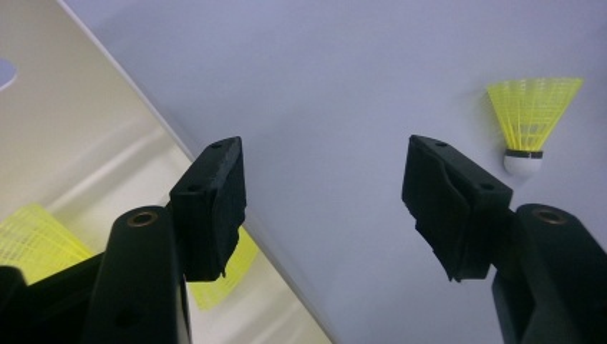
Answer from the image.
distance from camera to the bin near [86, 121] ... 257 millimetres
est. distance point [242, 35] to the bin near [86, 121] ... 152 millimetres
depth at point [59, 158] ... 251 millimetres
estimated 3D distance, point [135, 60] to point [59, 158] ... 102 millimetres
